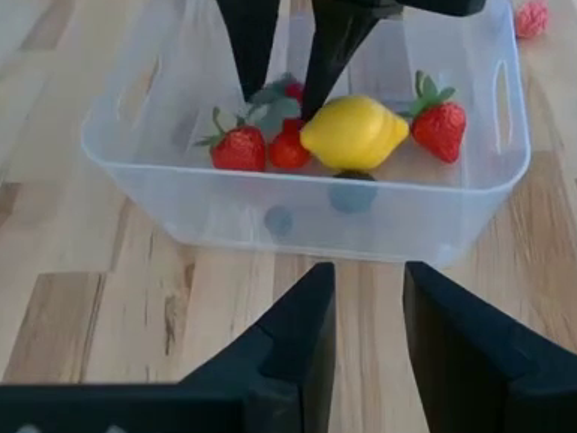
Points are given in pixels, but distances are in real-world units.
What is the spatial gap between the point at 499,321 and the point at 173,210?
195mm

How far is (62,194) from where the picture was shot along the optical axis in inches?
12.19

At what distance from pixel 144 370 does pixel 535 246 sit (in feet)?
0.702

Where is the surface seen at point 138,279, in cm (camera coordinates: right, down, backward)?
(-8.0, 3.4, -27.4)

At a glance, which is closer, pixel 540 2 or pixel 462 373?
pixel 462 373

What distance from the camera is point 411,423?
0.221 m

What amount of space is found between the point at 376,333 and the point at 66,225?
18.9 cm

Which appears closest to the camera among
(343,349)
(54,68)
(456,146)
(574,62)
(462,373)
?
(462,373)

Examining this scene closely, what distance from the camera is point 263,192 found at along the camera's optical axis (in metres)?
0.218

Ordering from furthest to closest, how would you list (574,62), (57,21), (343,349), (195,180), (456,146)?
(57,21) > (574,62) > (456,146) > (343,349) > (195,180)

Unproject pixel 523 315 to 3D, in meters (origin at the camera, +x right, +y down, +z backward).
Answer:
(0.119, 0.050, -0.239)

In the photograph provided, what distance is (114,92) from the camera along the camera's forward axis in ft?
0.802

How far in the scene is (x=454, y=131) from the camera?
0.275 meters

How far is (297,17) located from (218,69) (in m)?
0.075

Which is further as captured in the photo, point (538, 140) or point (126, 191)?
point (538, 140)

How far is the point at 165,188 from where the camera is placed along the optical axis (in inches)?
8.89

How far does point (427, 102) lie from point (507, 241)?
95 millimetres

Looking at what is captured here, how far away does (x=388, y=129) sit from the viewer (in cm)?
26.8

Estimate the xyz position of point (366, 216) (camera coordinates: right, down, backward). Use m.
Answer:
(0.037, 0.000, -0.225)

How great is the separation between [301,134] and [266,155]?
0.086 ft

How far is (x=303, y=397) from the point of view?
2.42 inches

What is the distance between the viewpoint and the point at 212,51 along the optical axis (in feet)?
1.199

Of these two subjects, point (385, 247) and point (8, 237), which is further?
point (8, 237)
